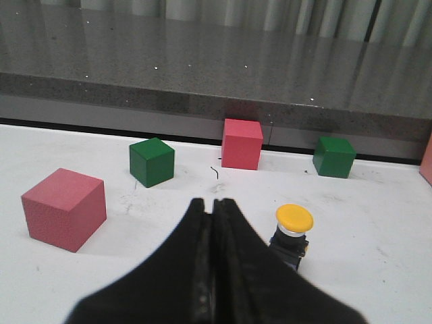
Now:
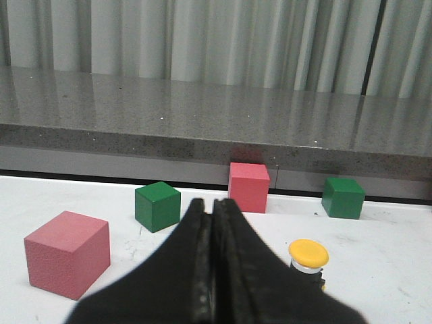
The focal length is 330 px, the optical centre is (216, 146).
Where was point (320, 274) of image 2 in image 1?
[304, 237]
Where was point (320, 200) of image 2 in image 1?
[311, 157]
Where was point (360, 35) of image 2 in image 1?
out of view
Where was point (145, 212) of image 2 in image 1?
[139, 169]
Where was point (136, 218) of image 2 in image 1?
[130, 172]
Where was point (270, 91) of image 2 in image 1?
[270, 35]
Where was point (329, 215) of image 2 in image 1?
[319, 173]
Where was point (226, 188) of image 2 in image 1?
[219, 143]
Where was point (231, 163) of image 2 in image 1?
[226, 119]
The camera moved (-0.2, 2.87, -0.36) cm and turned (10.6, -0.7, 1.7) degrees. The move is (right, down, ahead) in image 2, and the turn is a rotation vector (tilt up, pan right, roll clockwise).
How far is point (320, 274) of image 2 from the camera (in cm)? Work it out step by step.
In image 1: (304, 237)
Lens distortion: small
With the camera's turn undone = (304, 237) rotated by (-10.6, 0.7, -1.7) degrees = (319, 305)
Shift in y = 305 - 274 = 31 px
Pixels from centre = 305 - 146 = 159 px
Depth = (focal length · move down - pixels from centre · move ahead) / shift = (330 · 2.87 - 159 · (-0.36)) / 31 = (947.1 - (-57.24)) / 31 = 1004.34 / 31 = 32.4 cm
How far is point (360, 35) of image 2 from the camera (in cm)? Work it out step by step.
In image 1: out of view, so can't triangulate
Depth by eye ≈ 109.3 cm
